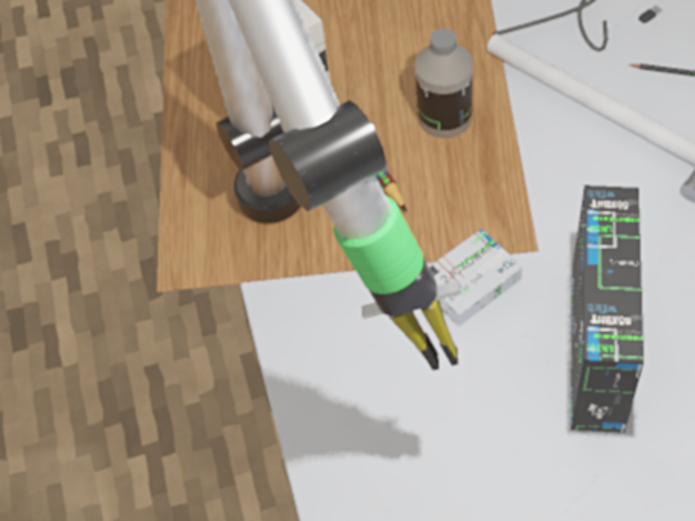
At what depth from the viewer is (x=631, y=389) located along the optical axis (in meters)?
1.09

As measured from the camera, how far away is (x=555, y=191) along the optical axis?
52.81 inches

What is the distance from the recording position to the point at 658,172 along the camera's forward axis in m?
1.34

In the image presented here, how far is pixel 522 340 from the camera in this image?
1.24 m

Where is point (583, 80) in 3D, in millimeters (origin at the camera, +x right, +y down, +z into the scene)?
(297, -227, 1428)

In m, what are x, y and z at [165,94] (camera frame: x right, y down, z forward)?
(-0.227, -0.208, 1.469)

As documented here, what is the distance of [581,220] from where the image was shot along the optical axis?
1.15m

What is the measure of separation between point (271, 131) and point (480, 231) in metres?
0.26

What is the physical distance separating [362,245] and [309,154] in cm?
9.8

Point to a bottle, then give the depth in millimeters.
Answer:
(443,86), 1315 millimeters

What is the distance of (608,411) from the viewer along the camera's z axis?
3.715 feet

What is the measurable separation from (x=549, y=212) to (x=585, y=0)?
1.123ft

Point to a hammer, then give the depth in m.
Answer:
[628, 117], 1.361 m

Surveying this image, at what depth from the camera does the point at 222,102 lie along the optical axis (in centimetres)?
145.5

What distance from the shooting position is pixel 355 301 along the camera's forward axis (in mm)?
1285

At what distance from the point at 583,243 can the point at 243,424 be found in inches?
47.72

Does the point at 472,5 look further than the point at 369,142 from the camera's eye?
Yes
